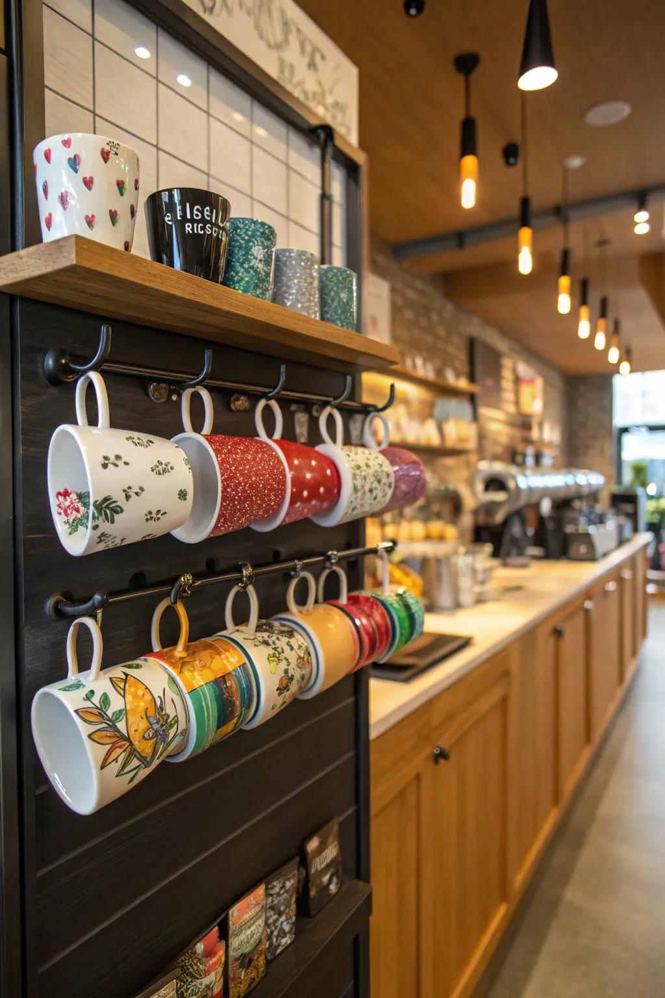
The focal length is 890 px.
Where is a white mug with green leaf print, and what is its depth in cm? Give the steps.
Position in the image: (104, 724)
Edges: (65, 802), (145, 657)
Apparent size = sqrt((145 - 65)**2 + (802 - 657)**2) = 166 px
True size ~ 12.0 cm
Depth = focal length * true size / apparent size = 890 * 12.0 / 166 = 64.3 cm
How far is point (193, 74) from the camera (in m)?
0.839
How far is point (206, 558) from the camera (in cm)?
80.2
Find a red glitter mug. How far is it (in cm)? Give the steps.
Position in the image: (227, 477)
Edges: (201, 387), (241, 529)
Apparent size = sqrt((241 - 201)**2 + (529 - 387)**2) = 148 px
True size ~ 12.3 cm
Depth = focal length * true size / apparent size = 890 * 12.3 / 148 = 74.0 cm
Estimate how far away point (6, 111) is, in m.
0.638
